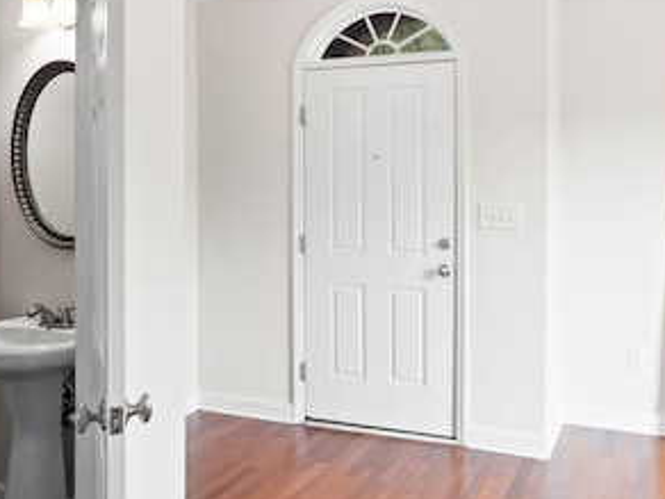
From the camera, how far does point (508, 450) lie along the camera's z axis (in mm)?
3573

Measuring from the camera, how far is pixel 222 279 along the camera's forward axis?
14.1 ft

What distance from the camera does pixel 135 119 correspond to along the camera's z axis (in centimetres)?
220

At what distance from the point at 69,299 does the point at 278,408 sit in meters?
1.58

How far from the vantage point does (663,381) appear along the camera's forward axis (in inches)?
145

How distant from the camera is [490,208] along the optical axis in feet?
11.5

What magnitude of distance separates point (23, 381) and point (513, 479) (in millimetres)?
2120

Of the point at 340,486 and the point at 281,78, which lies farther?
the point at 281,78

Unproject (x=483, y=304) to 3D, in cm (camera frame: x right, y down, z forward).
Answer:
(80, 27, 358)

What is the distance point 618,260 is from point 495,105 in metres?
1.13

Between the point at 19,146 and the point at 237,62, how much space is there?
1.51 metres

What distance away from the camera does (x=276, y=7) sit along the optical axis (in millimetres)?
3937

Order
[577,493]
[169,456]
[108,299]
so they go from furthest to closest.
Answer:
1. [577,493]
2. [169,456]
3. [108,299]

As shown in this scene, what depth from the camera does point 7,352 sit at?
250 centimetres

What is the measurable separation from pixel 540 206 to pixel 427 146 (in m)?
0.69

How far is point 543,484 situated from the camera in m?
3.23

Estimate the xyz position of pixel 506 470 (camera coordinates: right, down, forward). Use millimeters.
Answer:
(847, 1041, 3387)

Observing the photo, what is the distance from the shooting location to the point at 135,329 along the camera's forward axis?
88.7 inches

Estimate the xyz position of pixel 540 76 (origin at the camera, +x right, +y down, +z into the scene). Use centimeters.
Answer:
(105, -87, 330)

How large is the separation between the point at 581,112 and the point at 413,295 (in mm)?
1383

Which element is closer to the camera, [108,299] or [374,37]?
[108,299]

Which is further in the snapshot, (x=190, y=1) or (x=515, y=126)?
(x=190, y=1)

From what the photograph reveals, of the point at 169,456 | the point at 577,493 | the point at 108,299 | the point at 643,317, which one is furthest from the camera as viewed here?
the point at 643,317
